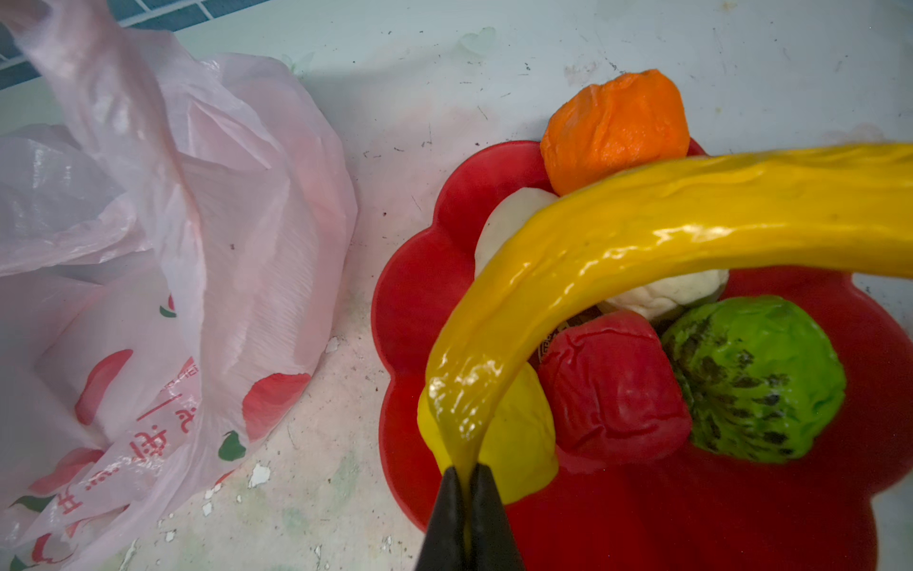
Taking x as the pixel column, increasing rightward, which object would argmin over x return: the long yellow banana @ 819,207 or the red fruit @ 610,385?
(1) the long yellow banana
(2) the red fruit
2

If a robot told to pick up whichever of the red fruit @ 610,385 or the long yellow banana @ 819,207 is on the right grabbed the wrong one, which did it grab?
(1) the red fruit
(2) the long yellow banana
1

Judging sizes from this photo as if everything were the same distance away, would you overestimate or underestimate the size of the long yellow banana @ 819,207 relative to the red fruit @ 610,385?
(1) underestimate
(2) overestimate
2

